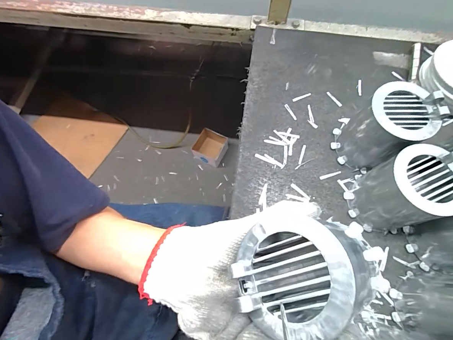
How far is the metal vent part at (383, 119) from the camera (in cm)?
36.8
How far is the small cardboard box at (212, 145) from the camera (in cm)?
122.1
